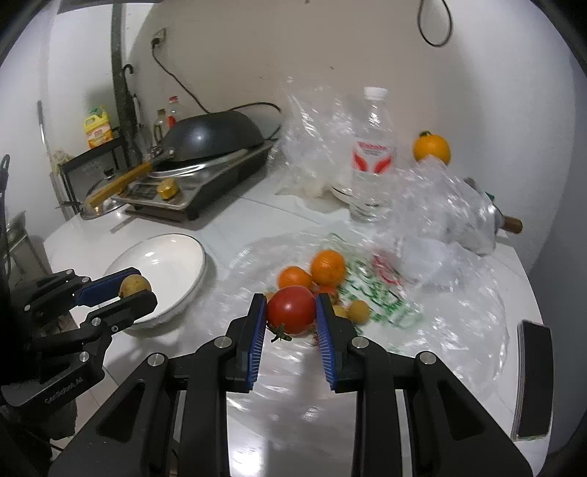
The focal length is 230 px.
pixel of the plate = (172,257)
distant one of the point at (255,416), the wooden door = not in frame
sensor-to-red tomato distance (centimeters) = 11.0
